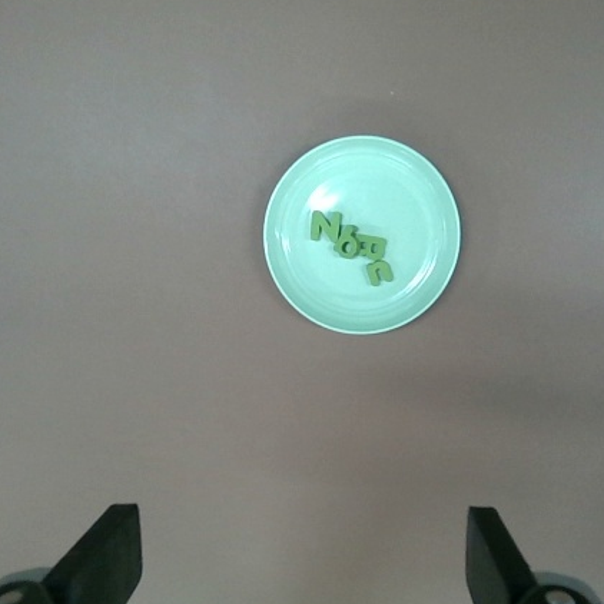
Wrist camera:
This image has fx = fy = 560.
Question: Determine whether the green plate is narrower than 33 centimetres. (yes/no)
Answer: yes

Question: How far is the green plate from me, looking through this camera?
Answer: about 57.2 centimetres

